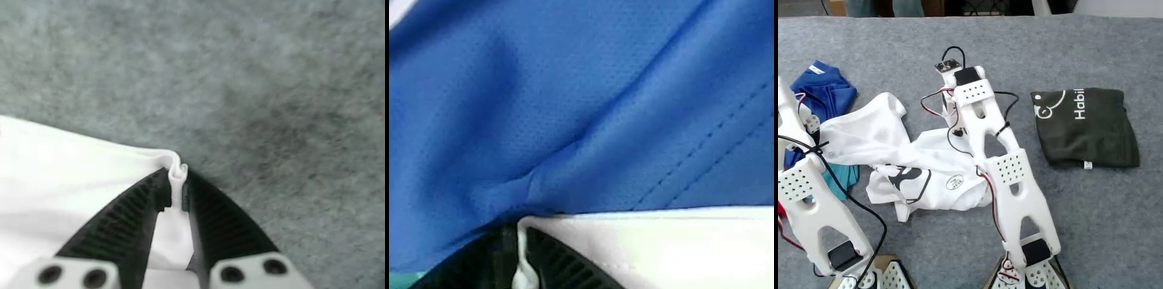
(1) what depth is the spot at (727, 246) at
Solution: about 0.124 m
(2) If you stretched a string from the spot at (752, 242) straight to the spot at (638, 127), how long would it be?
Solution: about 0.049 m
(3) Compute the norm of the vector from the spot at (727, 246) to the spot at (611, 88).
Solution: about 0.057 m
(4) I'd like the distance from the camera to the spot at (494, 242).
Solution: about 0.114 m
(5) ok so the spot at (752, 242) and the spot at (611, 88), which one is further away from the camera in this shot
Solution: the spot at (752, 242)
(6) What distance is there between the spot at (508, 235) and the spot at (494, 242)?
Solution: about 0.004 m
